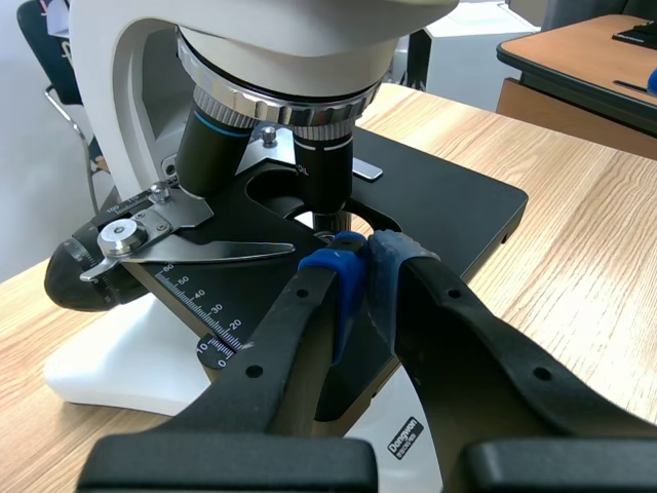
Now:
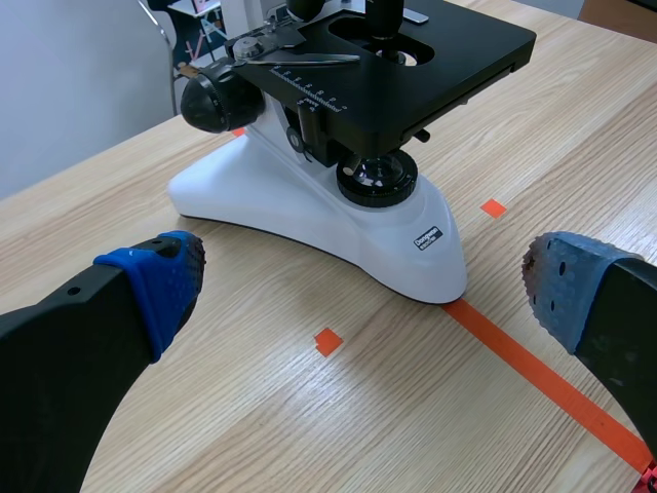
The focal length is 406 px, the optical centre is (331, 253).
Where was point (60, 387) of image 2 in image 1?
on the gripper
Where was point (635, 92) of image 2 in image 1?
[581, 192]
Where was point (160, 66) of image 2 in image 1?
[76, 160]
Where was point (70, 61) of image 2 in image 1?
out of view
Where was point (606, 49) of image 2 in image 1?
[541, 146]
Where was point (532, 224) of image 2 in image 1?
hidden
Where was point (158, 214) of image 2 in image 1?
[35, 397]
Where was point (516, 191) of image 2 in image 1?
hidden
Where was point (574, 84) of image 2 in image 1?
[521, 185]
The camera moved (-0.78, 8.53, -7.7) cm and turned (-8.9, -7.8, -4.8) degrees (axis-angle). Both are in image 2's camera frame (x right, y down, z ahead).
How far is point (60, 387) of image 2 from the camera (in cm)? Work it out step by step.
In image 1: it moves with the camera, so can't triangulate
Estimated depth ≈ 6.8 cm
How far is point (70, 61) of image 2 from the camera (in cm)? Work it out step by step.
In image 1: out of view, so can't triangulate
Estimated depth ≈ 114.0 cm
